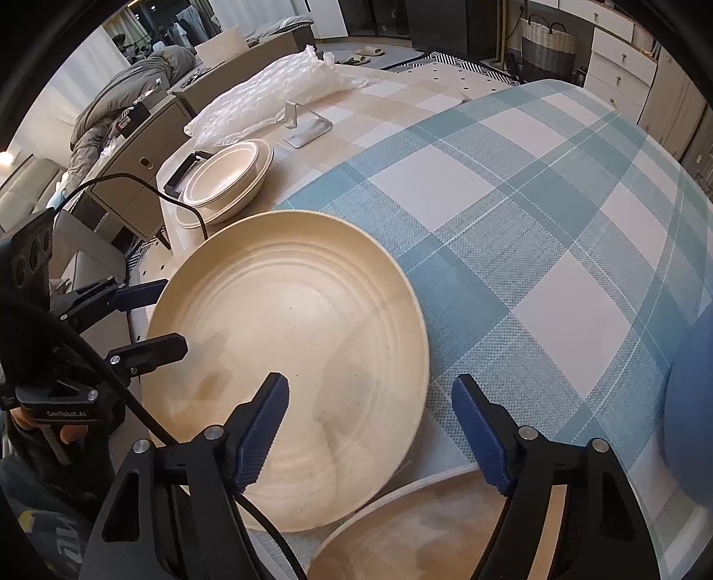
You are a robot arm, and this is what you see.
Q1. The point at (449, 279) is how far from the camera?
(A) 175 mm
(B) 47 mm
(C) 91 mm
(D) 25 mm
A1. A

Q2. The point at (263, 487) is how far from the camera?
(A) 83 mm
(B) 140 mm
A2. B

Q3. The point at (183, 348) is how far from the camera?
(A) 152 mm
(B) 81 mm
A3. A

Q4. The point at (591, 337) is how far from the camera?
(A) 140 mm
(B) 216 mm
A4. A

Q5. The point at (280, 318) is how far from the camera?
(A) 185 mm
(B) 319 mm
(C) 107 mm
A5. A

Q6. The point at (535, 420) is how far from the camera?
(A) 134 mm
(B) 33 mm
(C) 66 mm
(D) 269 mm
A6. A

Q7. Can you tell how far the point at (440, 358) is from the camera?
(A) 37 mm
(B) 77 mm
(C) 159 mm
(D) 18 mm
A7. C

